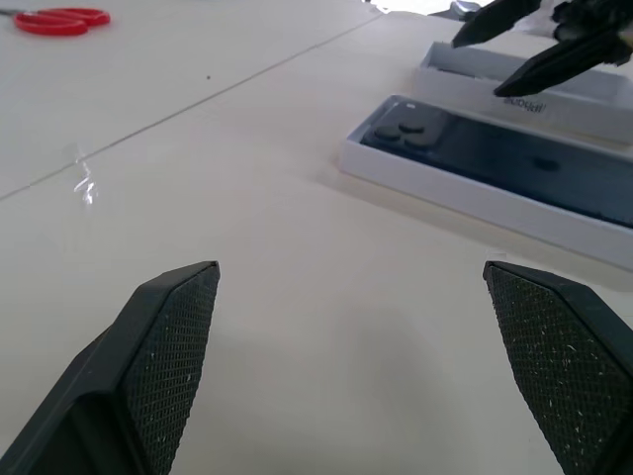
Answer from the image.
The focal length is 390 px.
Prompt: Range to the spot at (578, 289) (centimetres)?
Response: ~7.4 centimetres

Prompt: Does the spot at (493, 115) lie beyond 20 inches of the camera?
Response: no

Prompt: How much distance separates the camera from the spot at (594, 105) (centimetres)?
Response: ~27.8 centimetres

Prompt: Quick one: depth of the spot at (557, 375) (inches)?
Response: ~2.8 inches

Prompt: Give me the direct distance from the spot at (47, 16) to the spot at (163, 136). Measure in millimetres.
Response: ~275 millimetres

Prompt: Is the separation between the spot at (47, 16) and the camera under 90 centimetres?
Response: yes

